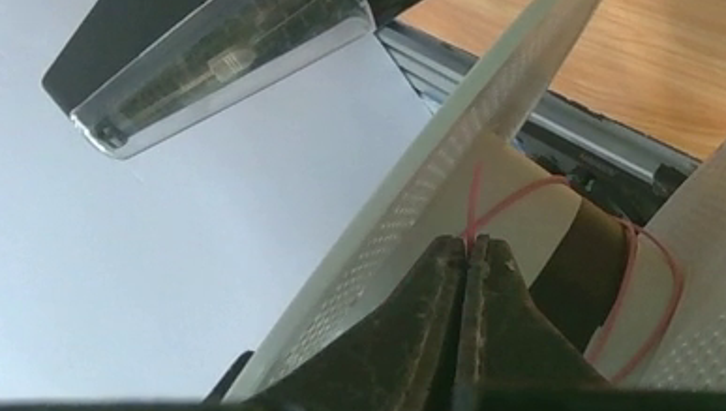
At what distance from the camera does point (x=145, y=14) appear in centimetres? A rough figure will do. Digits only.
36
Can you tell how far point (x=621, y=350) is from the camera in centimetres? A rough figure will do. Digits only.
17
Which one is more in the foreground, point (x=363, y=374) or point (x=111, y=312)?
point (x=363, y=374)
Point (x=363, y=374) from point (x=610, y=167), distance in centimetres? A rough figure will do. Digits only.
41
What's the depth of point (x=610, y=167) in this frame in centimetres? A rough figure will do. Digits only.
47
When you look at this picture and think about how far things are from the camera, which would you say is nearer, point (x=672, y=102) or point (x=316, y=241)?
point (x=672, y=102)
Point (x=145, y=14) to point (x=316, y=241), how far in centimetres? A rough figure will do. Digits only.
45
